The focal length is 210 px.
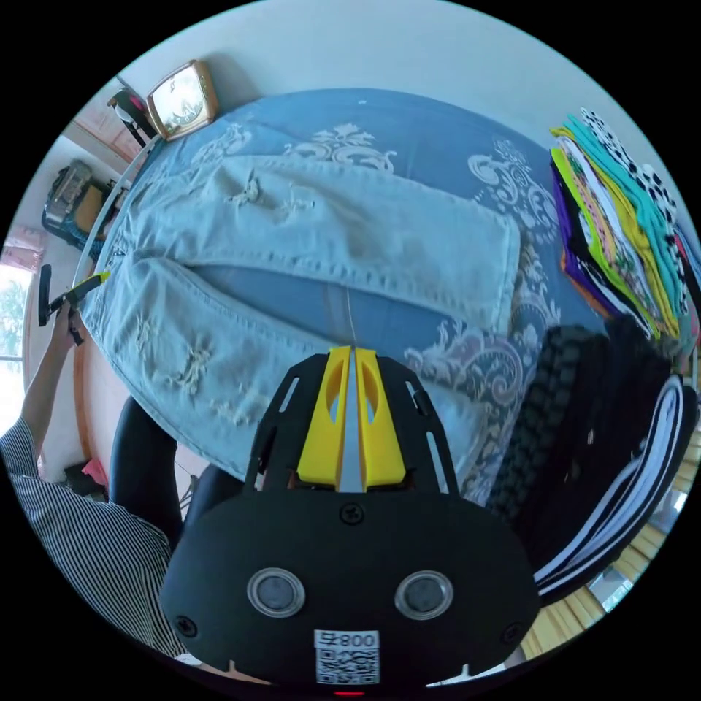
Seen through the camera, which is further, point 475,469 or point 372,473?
point 475,469

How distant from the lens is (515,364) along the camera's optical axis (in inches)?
8.88

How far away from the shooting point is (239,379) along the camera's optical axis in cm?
25.0

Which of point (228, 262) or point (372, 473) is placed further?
point (228, 262)

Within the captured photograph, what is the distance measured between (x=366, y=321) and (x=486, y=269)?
0.180 metres

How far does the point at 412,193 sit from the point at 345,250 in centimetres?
15.7

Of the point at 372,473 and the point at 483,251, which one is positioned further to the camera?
the point at 483,251

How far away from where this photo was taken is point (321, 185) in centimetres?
26.0

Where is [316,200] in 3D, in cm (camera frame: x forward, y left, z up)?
(24.9, 5.5, 22.9)

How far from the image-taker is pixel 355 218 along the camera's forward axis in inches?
9.84

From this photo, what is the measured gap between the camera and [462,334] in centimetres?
23.4

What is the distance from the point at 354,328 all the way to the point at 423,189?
0.808 feet

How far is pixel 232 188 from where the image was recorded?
0.265m

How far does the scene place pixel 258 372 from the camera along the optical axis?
0.249 meters

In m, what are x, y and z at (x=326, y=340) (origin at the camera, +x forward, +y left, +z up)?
(0.244, 0.032, 0.020)

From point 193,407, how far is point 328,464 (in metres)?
0.306

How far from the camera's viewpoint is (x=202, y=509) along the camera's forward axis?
0.697 feet

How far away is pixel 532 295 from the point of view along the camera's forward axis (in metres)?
0.223

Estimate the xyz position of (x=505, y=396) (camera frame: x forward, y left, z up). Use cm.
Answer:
(22.6, -20.1, -5.2)

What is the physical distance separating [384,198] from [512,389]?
1.068 feet

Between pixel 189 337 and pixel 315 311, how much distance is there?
206mm
